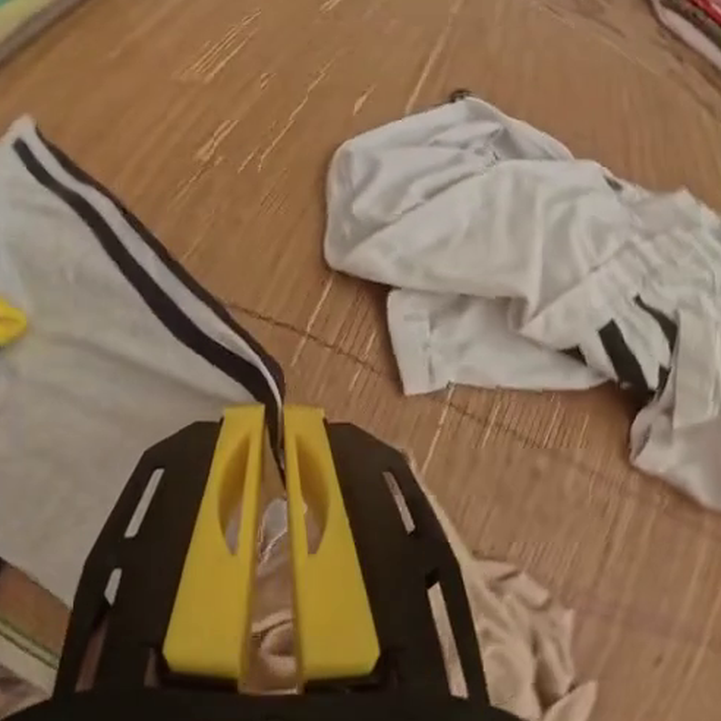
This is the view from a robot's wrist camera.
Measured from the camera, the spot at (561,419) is 30 centimetres away.
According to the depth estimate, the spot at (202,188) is 29 centimetres from the camera.
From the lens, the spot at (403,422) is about 27 centimetres away.
